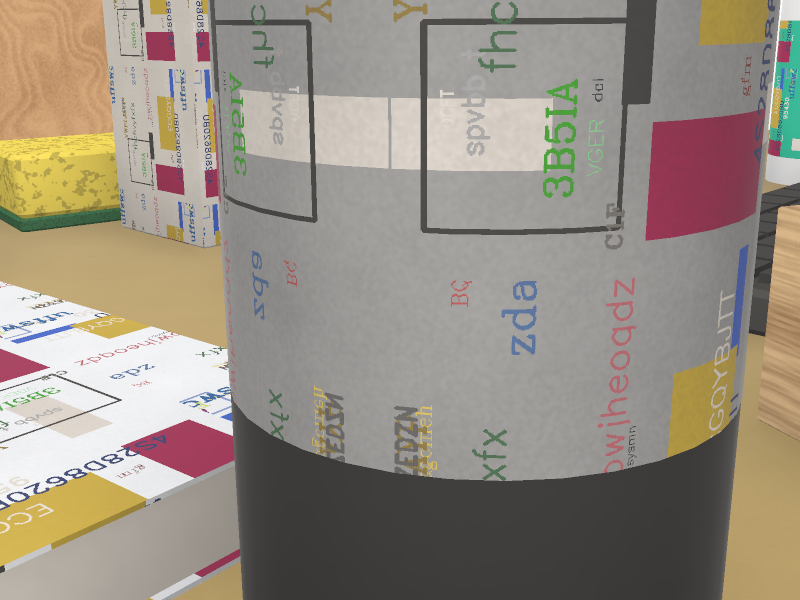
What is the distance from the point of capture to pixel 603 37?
101 mm

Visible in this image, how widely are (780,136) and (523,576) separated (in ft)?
1.599

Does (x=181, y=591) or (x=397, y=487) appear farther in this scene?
(x=181, y=591)

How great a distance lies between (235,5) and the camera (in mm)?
115

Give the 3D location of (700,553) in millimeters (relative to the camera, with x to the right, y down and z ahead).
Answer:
(40, 34, 130)

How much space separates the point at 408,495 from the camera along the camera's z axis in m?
0.117

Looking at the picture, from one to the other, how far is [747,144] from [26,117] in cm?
73.3

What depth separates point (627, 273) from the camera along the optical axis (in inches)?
4.32

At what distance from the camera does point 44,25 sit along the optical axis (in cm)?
75.5

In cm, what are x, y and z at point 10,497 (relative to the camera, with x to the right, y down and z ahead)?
(-6.2, 3.1, 15.5)

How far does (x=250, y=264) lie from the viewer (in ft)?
0.406

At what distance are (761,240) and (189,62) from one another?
225 mm

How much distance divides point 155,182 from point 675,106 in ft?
1.127

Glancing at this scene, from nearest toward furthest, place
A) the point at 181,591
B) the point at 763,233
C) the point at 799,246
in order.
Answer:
the point at 181,591, the point at 799,246, the point at 763,233

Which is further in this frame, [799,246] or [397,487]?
[799,246]

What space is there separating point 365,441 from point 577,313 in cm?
2.9

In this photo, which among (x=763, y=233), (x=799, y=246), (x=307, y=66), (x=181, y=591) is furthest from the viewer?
(x=763, y=233)

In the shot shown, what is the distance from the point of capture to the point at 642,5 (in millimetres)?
102

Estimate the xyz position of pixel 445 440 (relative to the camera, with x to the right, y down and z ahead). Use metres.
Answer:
(0.005, 0.016, 0.113)

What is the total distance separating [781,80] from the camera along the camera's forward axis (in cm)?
54.1

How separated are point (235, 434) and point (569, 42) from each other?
7.4 centimetres

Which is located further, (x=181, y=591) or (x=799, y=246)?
(x=799, y=246)

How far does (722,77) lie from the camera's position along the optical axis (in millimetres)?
110
